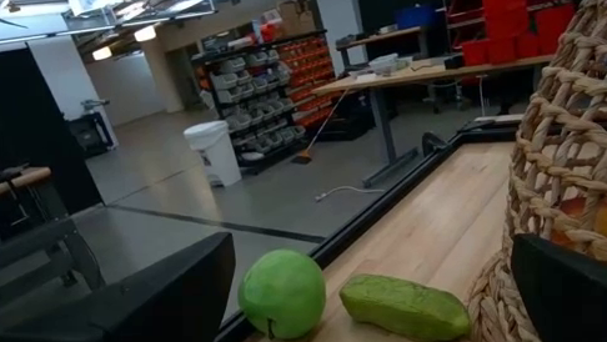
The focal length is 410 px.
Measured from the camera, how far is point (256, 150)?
439.5 centimetres

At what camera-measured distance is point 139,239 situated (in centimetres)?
337.8

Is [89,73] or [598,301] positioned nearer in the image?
[598,301]

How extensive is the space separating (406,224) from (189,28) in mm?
6119

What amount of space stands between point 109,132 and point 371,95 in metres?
3.906

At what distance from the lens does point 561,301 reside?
0.081 m

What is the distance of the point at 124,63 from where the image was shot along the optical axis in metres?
5.827

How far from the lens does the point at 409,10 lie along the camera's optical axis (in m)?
4.786

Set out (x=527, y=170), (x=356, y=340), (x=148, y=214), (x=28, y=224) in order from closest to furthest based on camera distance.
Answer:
(x=527, y=170) < (x=356, y=340) < (x=28, y=224) < (x=148, y=214)

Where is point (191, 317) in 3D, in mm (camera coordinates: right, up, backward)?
(-22, -30, -83)

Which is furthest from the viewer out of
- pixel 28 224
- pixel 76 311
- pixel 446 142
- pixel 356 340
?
pixel 28 224

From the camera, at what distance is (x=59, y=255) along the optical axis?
8.943 ft

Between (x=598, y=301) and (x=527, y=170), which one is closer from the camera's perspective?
(x=598, y=301)

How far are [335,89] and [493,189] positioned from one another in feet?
8.171

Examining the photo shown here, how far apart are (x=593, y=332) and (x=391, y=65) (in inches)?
118.35

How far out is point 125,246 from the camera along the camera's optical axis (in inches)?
130.32

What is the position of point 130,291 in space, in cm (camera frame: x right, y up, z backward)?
(-3.0, -2.1, -7.3)

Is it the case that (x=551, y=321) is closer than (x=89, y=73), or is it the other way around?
(x=551, y=321)

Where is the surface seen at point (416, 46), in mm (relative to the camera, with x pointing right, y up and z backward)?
(1359, 1488, -4774)

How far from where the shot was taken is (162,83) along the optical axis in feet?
19.354

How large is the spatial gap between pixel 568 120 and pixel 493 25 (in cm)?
214.8

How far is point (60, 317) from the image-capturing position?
65mm

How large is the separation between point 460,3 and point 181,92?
384.1cm
